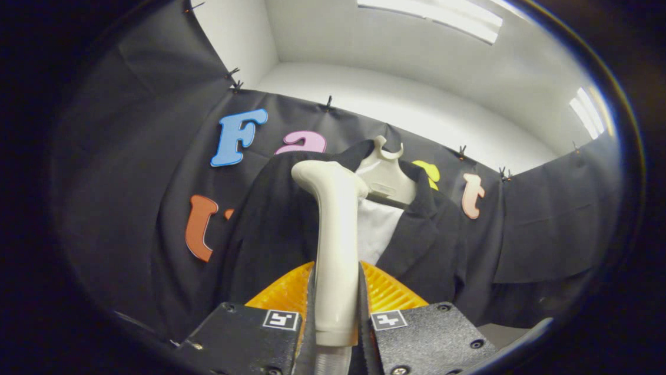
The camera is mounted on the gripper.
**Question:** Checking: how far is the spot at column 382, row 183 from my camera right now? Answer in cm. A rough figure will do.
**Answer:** The camera is 33 cm from the spot at column 382, row 183.

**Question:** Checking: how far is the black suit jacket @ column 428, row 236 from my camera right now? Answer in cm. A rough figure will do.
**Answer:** The camera is 26 cm from the black suit jacket @ column 428, row 236.

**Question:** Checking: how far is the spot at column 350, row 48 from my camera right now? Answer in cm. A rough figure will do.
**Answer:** The camera is 131 cm from the spot at column 350, row 48.

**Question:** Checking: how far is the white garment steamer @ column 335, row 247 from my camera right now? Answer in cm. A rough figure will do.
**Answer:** The camera is 12 cm from the white garment steamer @ column 335, row 247.

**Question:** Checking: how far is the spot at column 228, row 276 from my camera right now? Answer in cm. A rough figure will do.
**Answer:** The camera is 22 cm from the spot at column 228, row 276.

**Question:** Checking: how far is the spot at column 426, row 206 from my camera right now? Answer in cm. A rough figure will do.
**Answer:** The camera is 29 cm from the spot at column 426, row 206.

